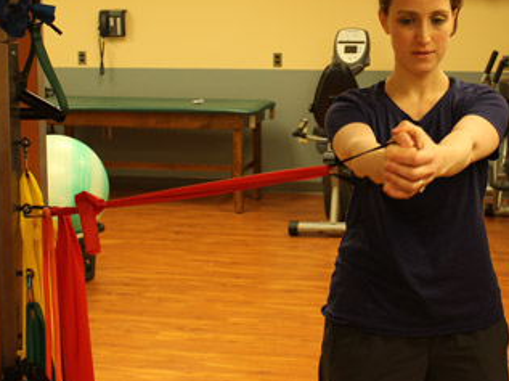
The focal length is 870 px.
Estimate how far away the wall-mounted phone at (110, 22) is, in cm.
715.2
